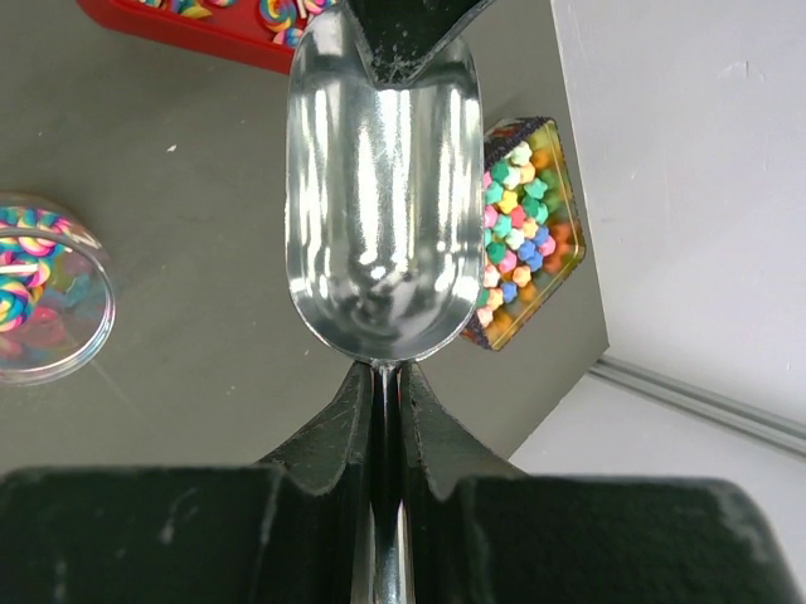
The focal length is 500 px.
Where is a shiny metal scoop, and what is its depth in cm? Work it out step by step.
Location: (384, 251)
Edge pixels: (287, 186), (480, 186)
Apparent size = 480 - 287 = 193 px
Actual size ≈ 4.5 cm
Depth = focal length * actual size / apparent size = 500 * 4.5 / 193 = 11.7 cm
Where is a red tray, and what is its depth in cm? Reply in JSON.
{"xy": [233, 34], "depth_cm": 28.6}
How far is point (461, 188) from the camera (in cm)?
11.5
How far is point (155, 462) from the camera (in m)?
0.364
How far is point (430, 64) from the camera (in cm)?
10.5
